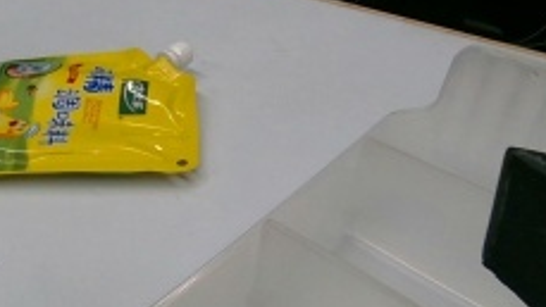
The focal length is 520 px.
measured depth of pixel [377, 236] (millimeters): 270
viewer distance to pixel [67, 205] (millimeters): 281
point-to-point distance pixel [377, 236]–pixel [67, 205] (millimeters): 168
